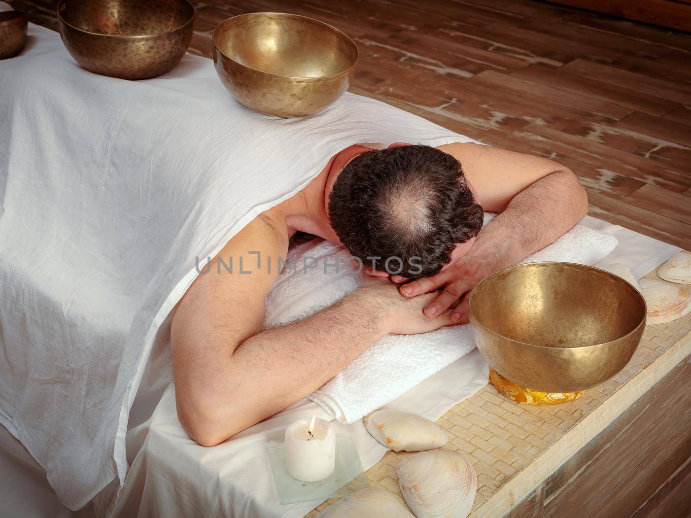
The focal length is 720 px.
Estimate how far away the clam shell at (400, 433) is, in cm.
100.2
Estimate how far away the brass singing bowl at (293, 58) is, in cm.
171.2
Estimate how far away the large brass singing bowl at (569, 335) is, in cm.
116.4
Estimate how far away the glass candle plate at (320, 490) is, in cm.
95.1
